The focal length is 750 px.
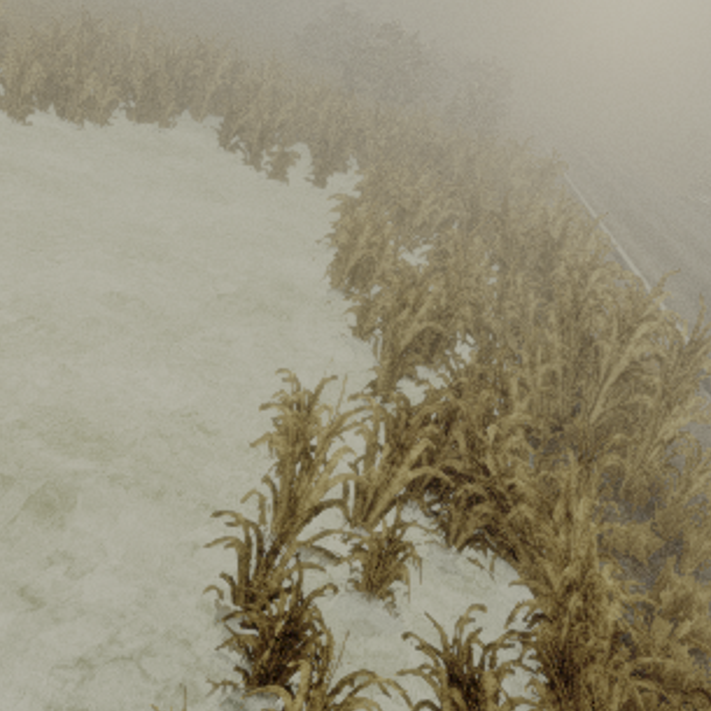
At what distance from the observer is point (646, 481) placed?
819 cm

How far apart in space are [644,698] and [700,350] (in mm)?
4900

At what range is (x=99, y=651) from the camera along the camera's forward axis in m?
5.64

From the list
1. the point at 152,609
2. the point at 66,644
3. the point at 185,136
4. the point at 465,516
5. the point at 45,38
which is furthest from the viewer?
the point at 185,136

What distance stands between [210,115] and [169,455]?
1513 cm

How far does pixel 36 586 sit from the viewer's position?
5920 millimetres

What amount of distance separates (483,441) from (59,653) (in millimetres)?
3913

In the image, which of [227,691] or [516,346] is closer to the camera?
[227,691]

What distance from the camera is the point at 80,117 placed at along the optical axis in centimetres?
1506

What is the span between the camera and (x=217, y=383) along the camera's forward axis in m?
9.34

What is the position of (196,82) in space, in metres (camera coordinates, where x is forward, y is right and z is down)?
(18.73, -4.15, -7.19)

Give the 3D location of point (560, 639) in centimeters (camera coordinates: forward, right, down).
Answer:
(529, 138, 187)

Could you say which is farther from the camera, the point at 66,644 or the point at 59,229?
the point at 59,229

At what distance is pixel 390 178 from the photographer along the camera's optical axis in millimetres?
15737

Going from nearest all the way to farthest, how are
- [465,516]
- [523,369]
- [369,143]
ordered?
[465,516], [523,369], [369,143]

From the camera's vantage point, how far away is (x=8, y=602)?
5.72 meters

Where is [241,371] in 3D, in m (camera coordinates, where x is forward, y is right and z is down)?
(9.79, -1.50, 0.15)

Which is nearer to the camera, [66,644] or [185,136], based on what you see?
[66,644]

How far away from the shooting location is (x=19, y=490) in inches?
263

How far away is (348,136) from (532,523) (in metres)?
14.2

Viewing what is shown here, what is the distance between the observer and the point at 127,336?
9572 millimetres

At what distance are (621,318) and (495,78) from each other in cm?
3458
